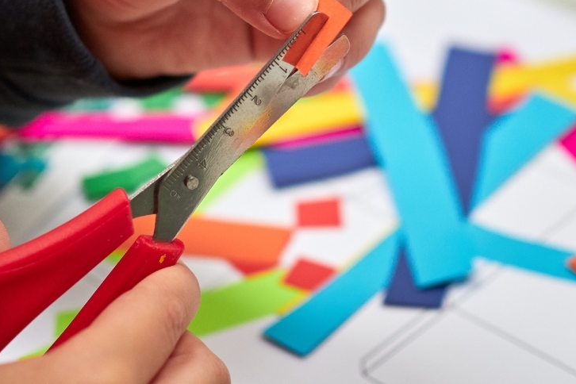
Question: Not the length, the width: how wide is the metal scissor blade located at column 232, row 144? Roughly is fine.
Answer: 1 cm wide.

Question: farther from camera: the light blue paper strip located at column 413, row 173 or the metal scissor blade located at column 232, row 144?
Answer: The light blue paper strip, I'd say.

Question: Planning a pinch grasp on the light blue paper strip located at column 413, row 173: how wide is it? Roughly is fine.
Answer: Looks like 2 cm.

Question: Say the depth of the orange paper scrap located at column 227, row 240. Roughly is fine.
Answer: The orange paper scrap located at column 227, row 240 sits about 40 cm away.

